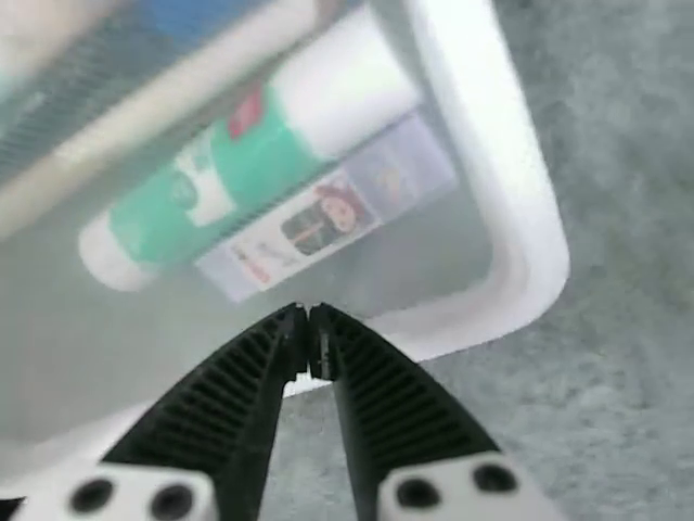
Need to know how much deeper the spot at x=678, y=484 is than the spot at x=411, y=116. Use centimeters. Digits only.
6
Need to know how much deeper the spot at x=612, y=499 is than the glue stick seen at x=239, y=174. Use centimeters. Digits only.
6
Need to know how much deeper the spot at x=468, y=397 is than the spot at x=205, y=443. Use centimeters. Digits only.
6
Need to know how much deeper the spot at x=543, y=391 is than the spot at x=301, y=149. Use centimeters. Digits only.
4
